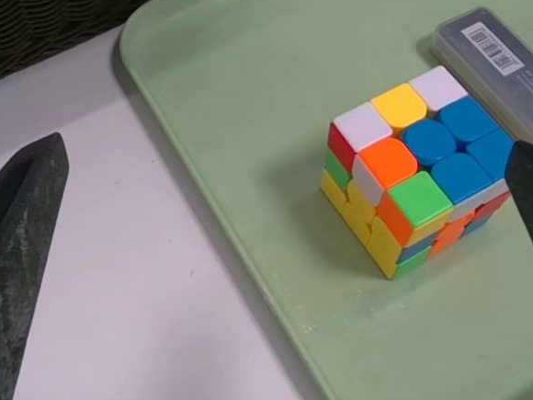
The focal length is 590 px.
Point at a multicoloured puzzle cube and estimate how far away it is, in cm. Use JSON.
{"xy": [413, 174], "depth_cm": 21.9}
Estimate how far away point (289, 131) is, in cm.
29.7
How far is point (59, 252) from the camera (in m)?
0.27
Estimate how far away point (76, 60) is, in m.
0.33
